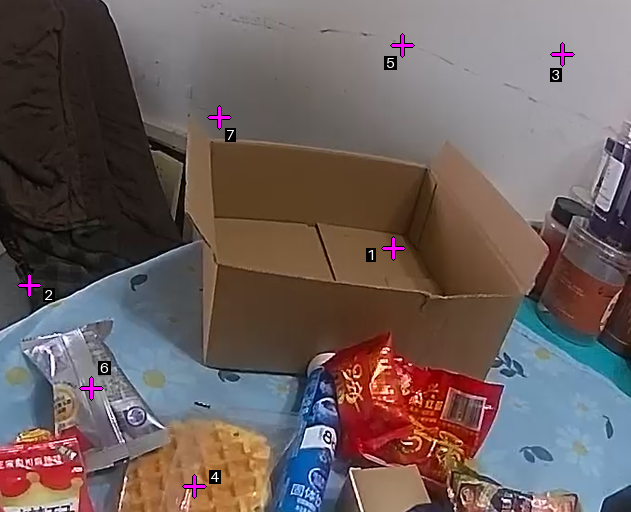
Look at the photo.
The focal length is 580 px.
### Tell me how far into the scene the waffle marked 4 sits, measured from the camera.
Around 280 millimeters.

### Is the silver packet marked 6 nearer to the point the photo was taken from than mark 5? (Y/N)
Y.

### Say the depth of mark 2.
Around 850 millimeters.

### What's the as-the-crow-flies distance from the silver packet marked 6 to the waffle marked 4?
Around 83 millimeters.

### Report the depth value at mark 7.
Around 1080 millimeters.

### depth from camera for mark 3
Around 686 millimeters.

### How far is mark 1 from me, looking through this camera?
Around 613 millimeters.

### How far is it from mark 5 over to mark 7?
Around 413 millimeters.

